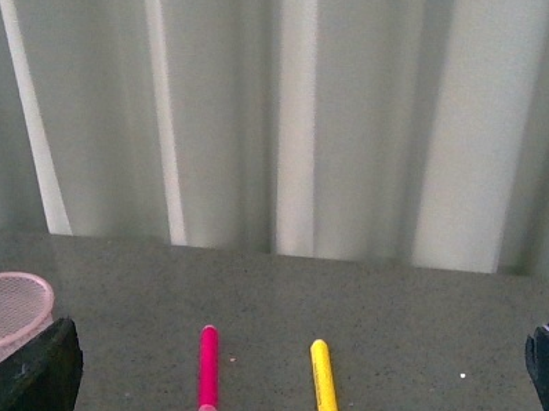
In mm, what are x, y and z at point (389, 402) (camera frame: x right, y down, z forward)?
(97, 165, 462)

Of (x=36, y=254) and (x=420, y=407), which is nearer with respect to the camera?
(x=420, y=407)

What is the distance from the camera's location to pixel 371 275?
623mm

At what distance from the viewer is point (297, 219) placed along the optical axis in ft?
2.081

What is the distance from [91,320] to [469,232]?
1.370 ft

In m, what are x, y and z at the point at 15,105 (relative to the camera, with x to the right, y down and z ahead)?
(-0.310, -0.120, 0.644)

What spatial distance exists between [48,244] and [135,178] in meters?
0.135

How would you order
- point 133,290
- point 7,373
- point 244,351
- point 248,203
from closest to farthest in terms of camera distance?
point 7,373
point 244,351
point 133,290
point 248,203

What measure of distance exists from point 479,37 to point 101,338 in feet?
1.508

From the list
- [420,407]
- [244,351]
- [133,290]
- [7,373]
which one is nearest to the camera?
[7,373]

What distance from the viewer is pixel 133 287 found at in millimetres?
596

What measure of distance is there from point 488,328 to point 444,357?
0.222ft

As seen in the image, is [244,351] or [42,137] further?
[42,137]

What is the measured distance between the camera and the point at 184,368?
19.35 inches

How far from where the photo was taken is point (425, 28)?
54.3 cm

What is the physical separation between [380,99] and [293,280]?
216 mm

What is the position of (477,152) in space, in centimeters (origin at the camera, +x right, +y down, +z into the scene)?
(20.9, -5.5, 57.4)

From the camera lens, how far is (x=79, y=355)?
0.328ft

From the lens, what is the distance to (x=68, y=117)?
617 mm

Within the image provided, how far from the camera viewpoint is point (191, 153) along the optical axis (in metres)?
0.609

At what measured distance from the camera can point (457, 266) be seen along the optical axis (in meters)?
0.646

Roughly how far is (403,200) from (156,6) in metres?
0.341
